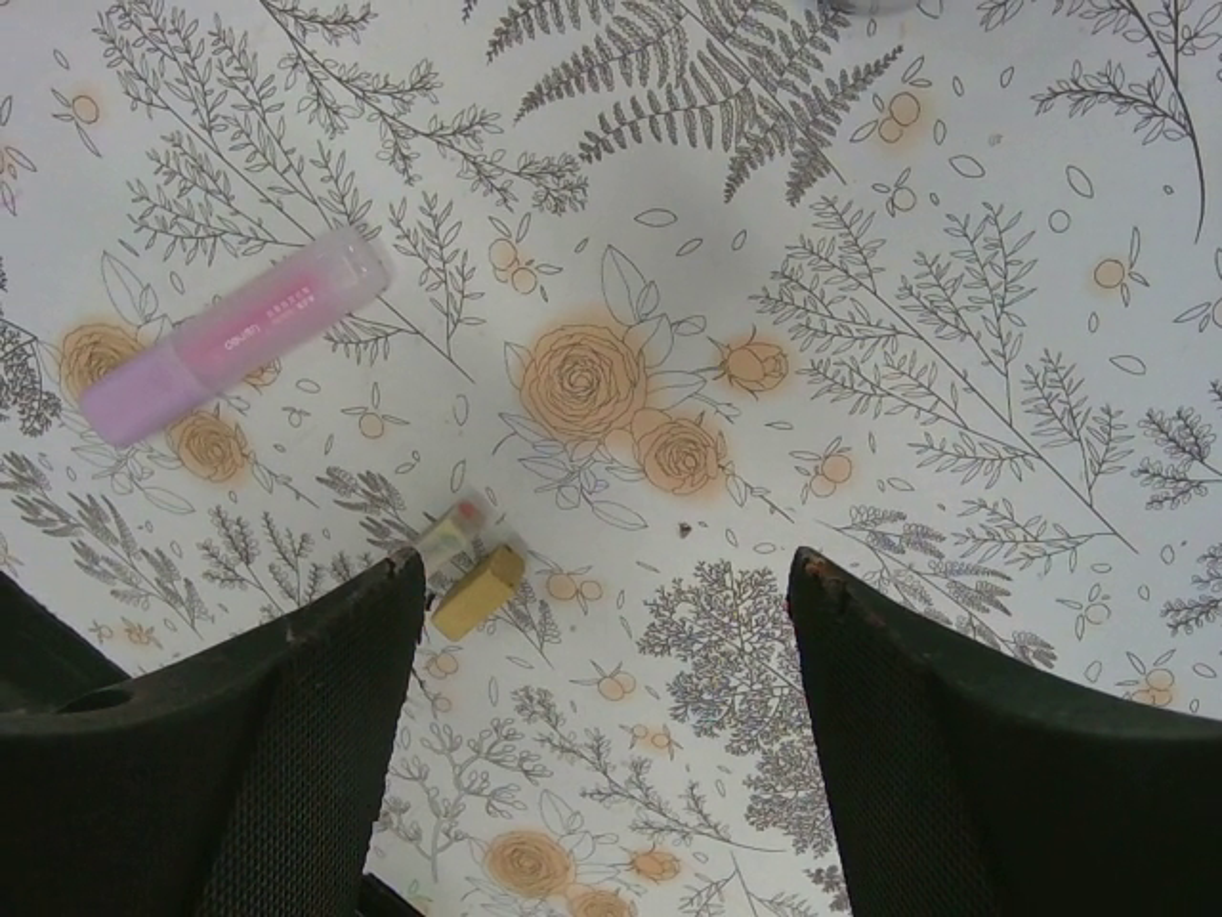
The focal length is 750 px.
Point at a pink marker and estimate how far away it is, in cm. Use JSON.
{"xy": [337, 276], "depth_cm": 23.3}
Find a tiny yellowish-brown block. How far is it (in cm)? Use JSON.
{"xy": [493, 581], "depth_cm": 25.6}
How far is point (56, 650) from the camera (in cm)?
31.7
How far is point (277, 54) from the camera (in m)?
0.22
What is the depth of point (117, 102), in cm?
23.4
